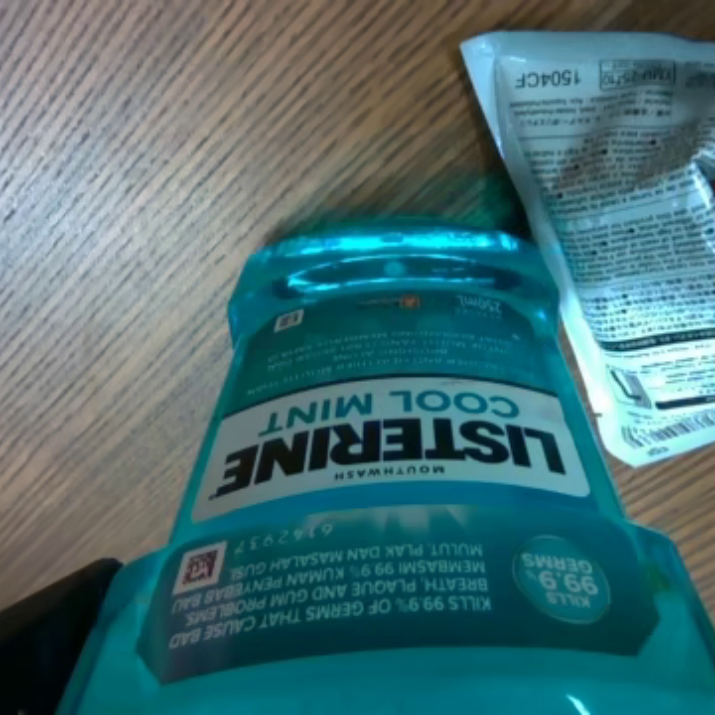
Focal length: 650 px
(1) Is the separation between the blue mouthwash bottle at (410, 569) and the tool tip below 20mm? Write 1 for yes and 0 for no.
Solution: 0
